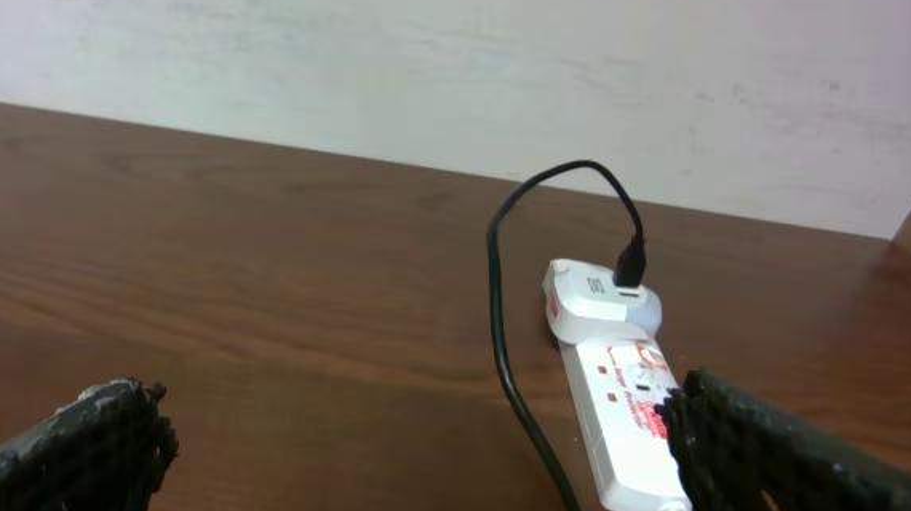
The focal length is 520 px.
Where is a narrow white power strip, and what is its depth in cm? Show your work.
Location: (604, 318)
Opposite edges: (574, 401), (674, 381)
Apparent size = sqrt((674 - 574)^2 + (401 - 381)^2) = 102 px
True size: about 6.4 cm
Distance from the camera = focal length * true size / apparent size = 520 * 6.4 / 102 = 32.6 cm
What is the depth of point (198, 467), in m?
0.262
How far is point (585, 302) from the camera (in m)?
0.343
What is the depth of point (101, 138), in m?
0.582
